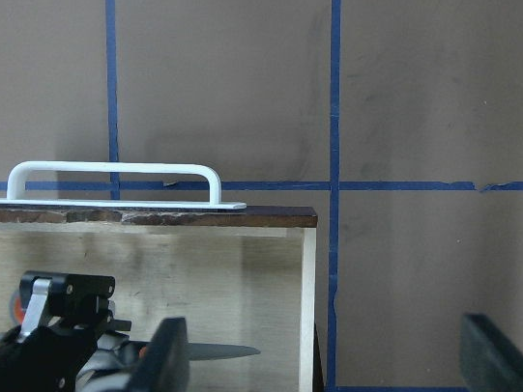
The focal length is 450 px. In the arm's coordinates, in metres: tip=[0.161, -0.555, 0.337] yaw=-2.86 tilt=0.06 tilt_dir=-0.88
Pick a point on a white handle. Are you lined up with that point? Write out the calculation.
White handle: pixel (17, 177)
Spot straight below the gripper: (310, 231)
Error right in the picture ≈ -0.230 m
Error up in the picture ≈ 0.044 m
Picture right, in the arm's axes = (cos(yaw), sin(yaw)) = (cos(-2.86), sin(-2.86)) = (-0.961, -0.278)
Picture up, in the arm's axes = (-sin(yaw), cos(yaw)) = (0.278, -0.961)
Move = error right × picture right + error up × picture up = -0.230 × (-0.961, -0.278) + 0.044 × (0.278, -0.961) = (0.233, 0.022) m
Target = tip + move = (0.161, -0.555) + (0.233, 0.022) = (0.394, -0.533) m
Distance to move = √(0.233² + 0.022²) = 0.234 m
Lined up (within 0.02 m)? 0.234 ≥ 0.02, so no
